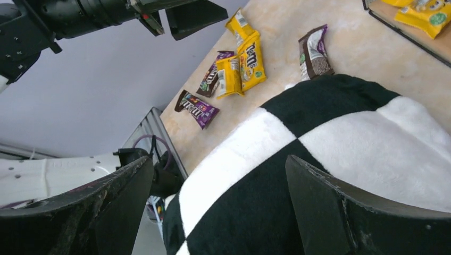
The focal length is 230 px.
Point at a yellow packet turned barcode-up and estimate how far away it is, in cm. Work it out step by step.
Pixel: (227, 65)
Opposite edges: (218, 78), (239, 75)
Span in pixels = sqrt((239 - 218)**2 + (78 - 75)**2) = 21 px
True span ~ 5.1 cm
Distance from the camera = focal length * true span / span in pixels = 230 * 5.1 / 21 = 55.9 cm
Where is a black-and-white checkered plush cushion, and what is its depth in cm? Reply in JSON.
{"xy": [359, 130], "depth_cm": 21.4}
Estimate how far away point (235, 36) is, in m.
0.58
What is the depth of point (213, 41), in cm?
71.6
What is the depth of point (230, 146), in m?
0.28
